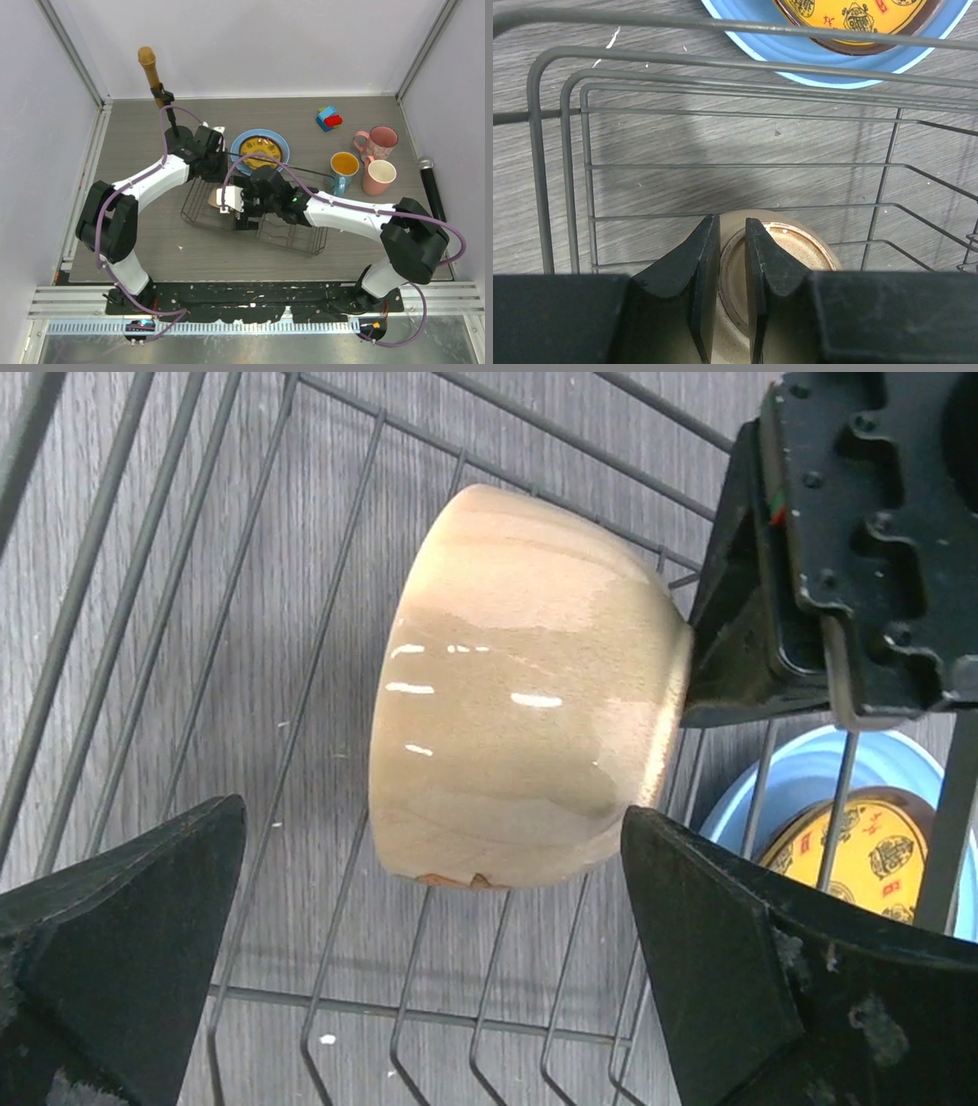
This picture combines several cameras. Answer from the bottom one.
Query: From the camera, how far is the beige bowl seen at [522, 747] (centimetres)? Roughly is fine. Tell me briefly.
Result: Around 15 centimetres.
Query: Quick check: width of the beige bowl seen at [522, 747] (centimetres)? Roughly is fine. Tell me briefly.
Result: About 7 centimetres, judging by the image.
